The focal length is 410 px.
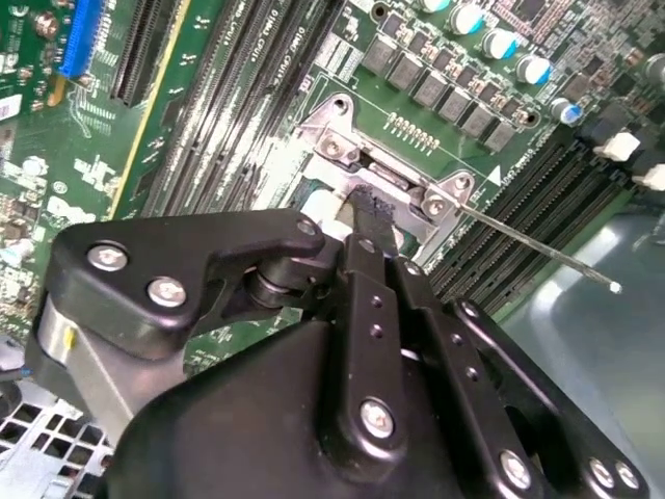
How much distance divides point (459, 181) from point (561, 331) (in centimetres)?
7.6

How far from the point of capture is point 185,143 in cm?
15.4

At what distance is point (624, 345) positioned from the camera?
0.144m

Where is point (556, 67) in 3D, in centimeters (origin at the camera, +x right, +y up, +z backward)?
(7.7, 6.1, -13.9)

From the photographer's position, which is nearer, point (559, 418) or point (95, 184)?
point (559, 418)

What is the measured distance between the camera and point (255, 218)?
4.13 inches

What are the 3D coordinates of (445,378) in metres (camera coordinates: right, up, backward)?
(0.023, -0.026, -0.081)

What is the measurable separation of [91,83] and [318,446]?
5.85 inches

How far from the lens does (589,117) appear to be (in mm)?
145

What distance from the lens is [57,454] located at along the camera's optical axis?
0.241 metres

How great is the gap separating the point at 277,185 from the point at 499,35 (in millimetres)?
91

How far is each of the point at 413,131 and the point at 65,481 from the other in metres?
0.266

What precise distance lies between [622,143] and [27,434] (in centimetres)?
32.8

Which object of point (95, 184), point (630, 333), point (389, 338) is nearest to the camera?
point (389, 338)

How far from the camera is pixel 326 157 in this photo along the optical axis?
5.99 inches

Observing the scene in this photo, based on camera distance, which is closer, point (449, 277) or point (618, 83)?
point (618, 83)

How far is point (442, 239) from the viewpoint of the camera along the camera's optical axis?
0.173m

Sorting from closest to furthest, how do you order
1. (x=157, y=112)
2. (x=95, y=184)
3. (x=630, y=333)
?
1. (x=157, y=112)
2. (x=630, y=333)
3. (x=95, y=184)

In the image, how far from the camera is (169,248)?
0.079m

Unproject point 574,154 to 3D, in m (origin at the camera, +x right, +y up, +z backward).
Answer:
(0.090, 0.034, -0.150)

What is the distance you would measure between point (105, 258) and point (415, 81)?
11.3 cm

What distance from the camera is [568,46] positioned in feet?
0.444
